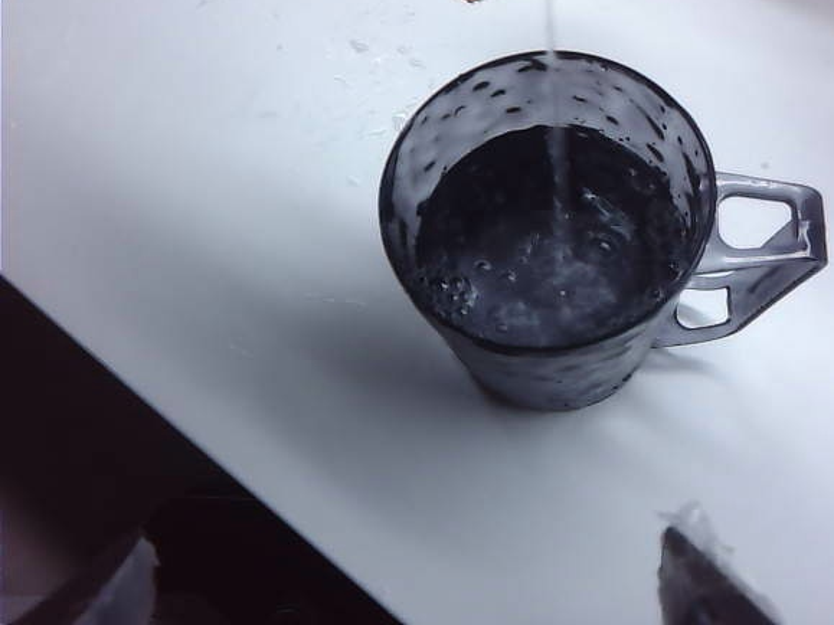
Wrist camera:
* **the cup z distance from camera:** 17.2 centimeters
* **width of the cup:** 7.4 centimeters
